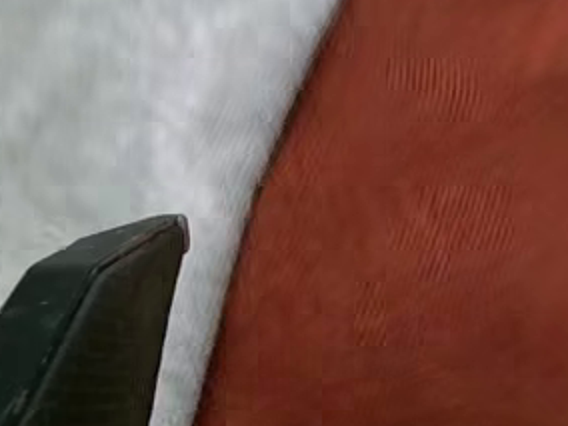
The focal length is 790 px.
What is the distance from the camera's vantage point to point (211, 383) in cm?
14.8

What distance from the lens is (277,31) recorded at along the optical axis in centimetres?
16.5

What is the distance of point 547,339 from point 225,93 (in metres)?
0.081

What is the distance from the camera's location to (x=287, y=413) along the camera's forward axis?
146 millimetres

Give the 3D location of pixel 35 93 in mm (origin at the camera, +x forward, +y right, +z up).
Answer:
(172, -52, 26)

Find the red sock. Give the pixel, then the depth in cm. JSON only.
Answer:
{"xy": [467, 277], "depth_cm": 15.3}

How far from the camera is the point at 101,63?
0.172 meters

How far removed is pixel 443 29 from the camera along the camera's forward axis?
0.169 meters

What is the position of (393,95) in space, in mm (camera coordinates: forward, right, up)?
(165, 24, 25)

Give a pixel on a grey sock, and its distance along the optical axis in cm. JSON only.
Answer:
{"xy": [87, 133], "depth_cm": 16.7}

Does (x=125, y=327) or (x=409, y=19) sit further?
(x=409, y=19)

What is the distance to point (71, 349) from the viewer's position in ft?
0.243

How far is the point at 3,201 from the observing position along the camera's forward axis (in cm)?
16.5

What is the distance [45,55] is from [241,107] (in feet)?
0.154

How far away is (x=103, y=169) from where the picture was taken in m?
0.163

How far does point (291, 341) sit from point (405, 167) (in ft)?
0.138

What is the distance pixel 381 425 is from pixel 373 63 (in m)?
0.075

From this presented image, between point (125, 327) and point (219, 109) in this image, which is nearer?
point (125, 327)
